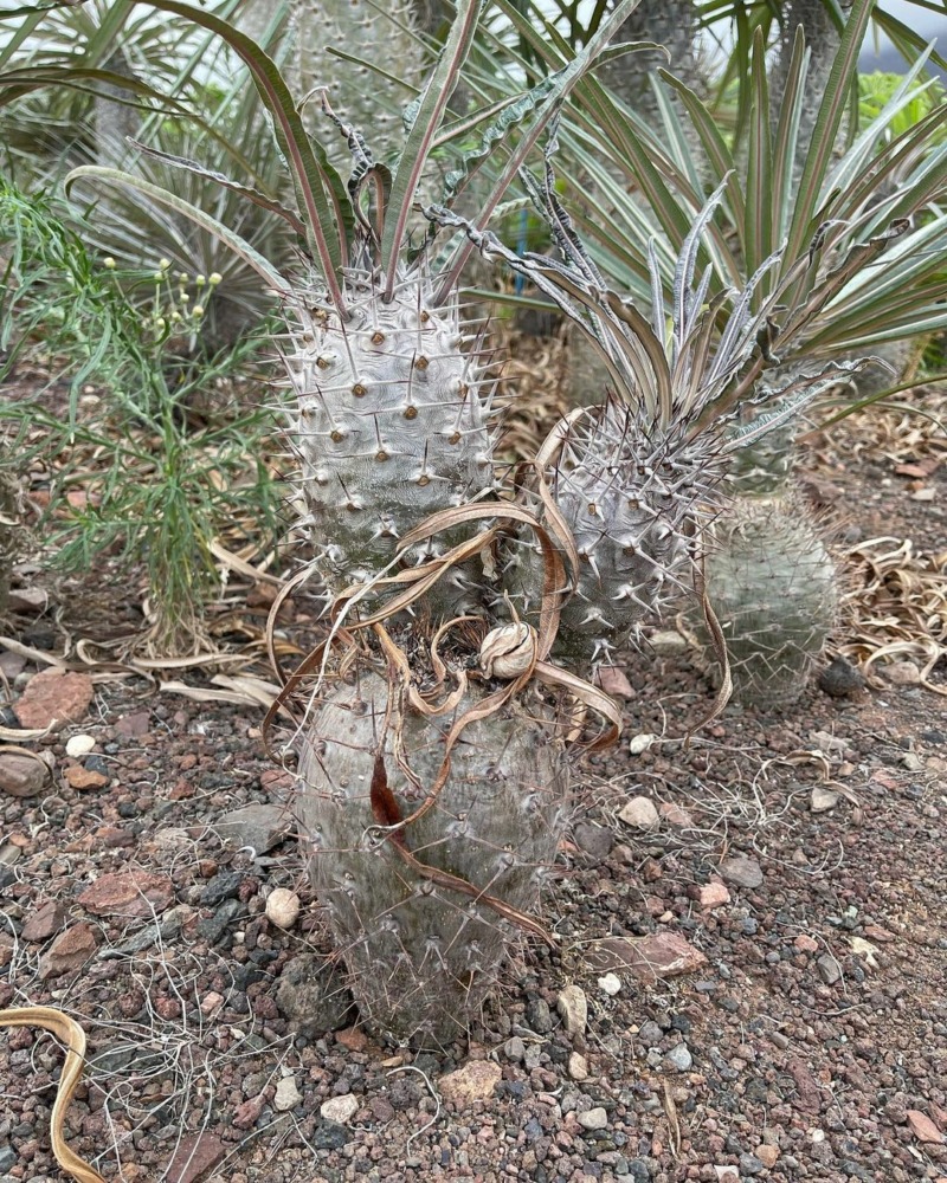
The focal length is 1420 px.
(1) What depth does the camera see point 942,962 at? (Unit: cm) No need to be exact. Leave out the unit.
Solution: 113
(2) What depth does the camera see the cactus-like spiny column seen at 456,839 at? (Unit: cm) No need to be exact. Leave out the unit.
Solution: 90
(3) What depth does the camera see the green palm-like leaf seen at 189,214 at? (Unit: cm) No need to be exact. Leave out the unit.
Solution: 91
(4) What depth does the camera see point 786,1006 at? (Unit: cm) No need to be exact. Leave out the unit.
Solution: 108
(5) What depth does the camera see point 88,829 at? (Unit: cm) No need to be exact. Leave out the unit.
Solution: 121
(6) What depth does the camera see point 742,341 at? (Unit: cm) No need to be exact. Leave out the unit.
Solution: 87
(7) I'm wondering how far the cactus-like spiny column seen at 456,839 is from the green palm-like leaf seen at 189,214. (Unit: cm) No need to be exact. Leave out the unit.
Solution: 43
